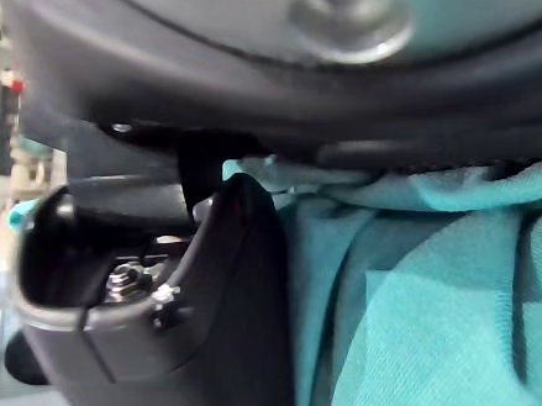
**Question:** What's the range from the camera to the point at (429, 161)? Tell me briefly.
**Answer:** Around 6.4 centimetres.

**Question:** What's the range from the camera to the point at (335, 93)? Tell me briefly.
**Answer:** Around 5.2 centimetres.

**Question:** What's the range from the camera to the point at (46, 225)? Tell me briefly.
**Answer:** Around 7.0 centimetres.

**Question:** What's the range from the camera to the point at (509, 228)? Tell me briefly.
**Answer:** Around 6.2 centimetres.

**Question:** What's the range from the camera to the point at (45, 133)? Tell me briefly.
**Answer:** Around 7.0 centimetres.

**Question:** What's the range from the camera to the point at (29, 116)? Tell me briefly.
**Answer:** Around 7.0 centimetres.

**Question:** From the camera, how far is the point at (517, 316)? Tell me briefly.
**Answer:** 5.7 centimetres, roughly.

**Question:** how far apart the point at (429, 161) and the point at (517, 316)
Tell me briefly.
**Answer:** Roughly 3.1 centimetres in a straight line.

